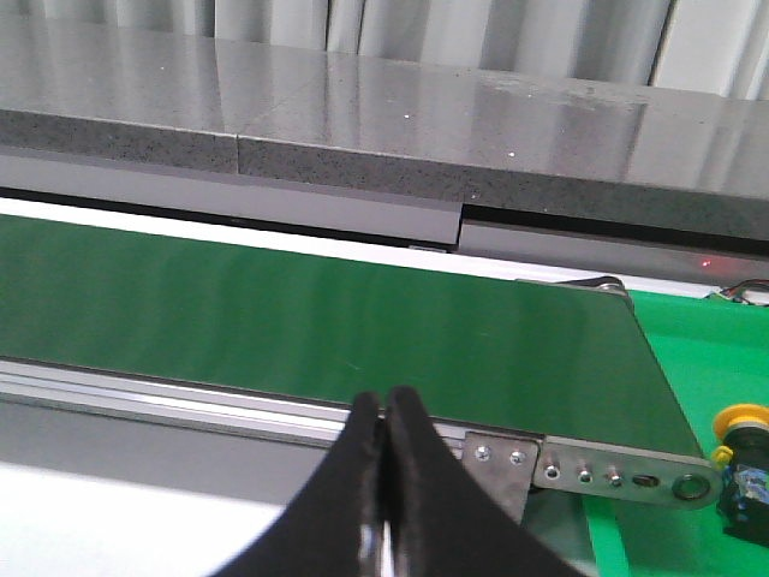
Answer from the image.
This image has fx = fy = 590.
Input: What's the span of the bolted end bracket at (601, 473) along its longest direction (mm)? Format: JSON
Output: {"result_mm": 81}
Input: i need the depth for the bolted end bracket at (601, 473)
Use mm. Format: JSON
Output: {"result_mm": 270}
